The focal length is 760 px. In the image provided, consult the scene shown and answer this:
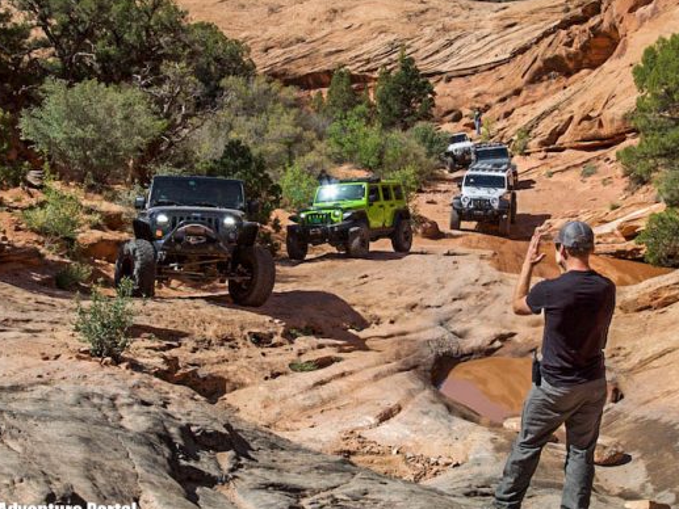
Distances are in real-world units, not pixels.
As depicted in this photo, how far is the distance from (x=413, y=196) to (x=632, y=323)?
54.4 feet

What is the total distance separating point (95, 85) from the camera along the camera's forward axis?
912 inches

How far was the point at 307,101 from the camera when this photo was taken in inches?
2119

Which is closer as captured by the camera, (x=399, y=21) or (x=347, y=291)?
(x=347, y=291)

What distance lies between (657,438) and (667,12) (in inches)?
1287

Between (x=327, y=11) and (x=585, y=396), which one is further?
(x=327, y=11)

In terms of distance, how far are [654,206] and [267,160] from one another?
15.6 metres

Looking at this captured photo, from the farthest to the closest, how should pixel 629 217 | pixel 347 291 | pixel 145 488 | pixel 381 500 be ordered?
pixel 629 217 > pixel 347 291 > pixel 381 500 > pixel 145 488

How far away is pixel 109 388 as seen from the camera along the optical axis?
19.5 ft

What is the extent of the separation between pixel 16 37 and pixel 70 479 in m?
29.1

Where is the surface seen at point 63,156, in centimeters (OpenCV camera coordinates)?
(-762, -271, 2135)

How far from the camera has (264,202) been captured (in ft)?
67.7

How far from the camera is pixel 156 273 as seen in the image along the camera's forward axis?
11.1 m

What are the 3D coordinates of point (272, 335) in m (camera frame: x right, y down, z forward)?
(-0.92, 1.11, 10.49)

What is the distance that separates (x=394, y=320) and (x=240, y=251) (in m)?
3.04

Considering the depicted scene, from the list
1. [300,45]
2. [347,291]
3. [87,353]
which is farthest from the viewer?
[300,45]

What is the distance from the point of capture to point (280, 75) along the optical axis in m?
56.2

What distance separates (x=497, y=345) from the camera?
12006 millimetres

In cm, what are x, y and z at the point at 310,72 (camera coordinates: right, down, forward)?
(-212, -1337, 5608)

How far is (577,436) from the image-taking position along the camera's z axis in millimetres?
4394

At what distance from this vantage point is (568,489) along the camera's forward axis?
4.41m

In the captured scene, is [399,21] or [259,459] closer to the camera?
[259,459]

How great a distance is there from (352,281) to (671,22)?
86.6 ft
